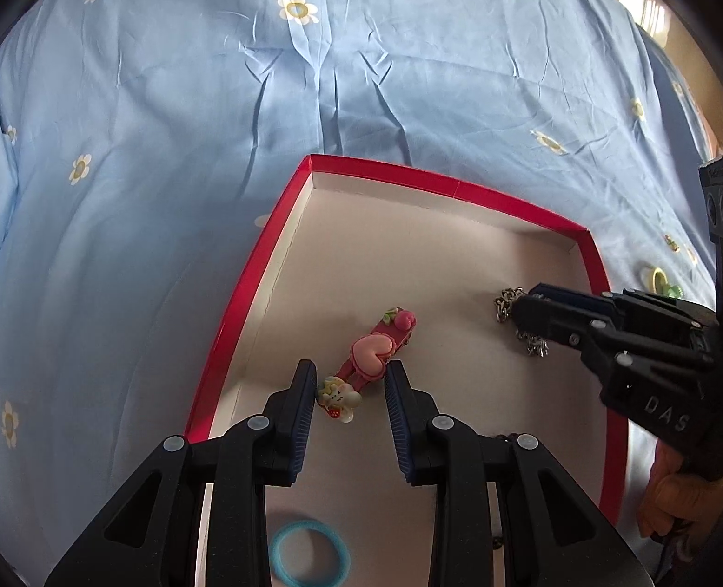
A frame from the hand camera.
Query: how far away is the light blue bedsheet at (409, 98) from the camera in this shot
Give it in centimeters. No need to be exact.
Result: 26 centimeters
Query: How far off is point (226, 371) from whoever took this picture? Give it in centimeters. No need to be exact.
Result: 11 centimeters
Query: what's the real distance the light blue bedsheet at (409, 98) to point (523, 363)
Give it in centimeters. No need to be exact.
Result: 28 centimeters
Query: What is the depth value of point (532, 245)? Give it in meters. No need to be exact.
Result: 0.18 meters
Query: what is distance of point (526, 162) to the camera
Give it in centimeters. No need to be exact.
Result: 22 centimeters
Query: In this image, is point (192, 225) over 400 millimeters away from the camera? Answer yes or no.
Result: no
